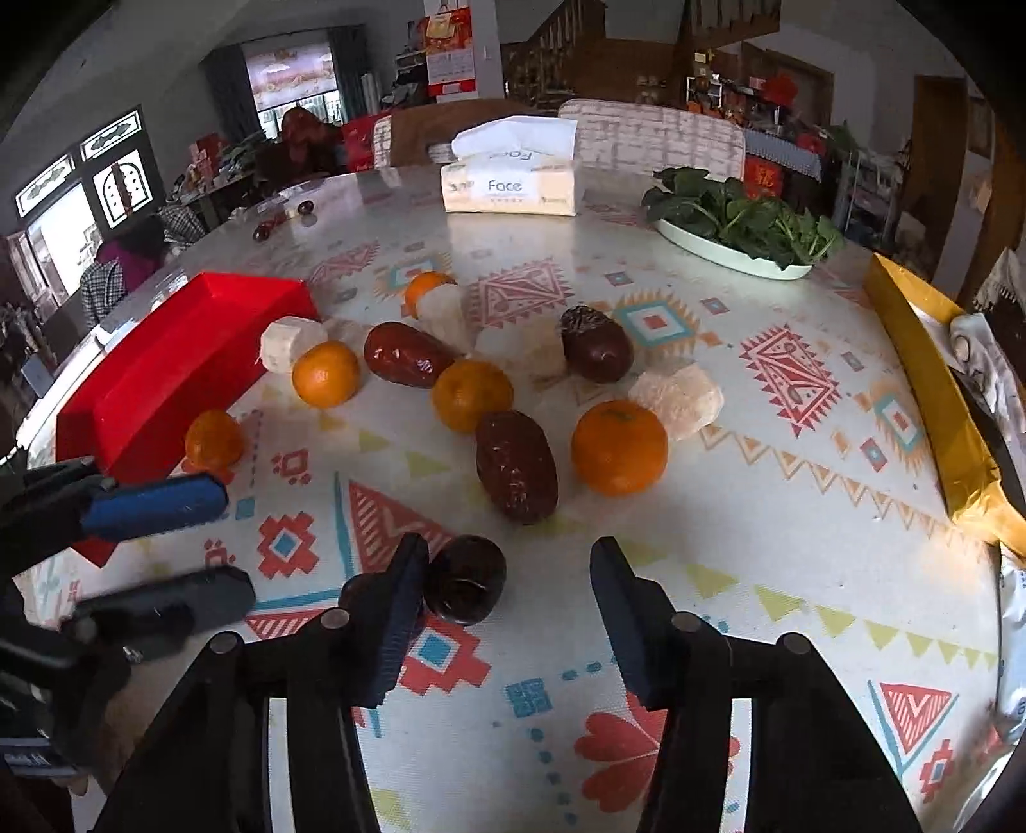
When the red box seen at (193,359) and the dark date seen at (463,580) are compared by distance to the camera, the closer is the dark date.
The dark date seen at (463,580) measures 23 mm across.
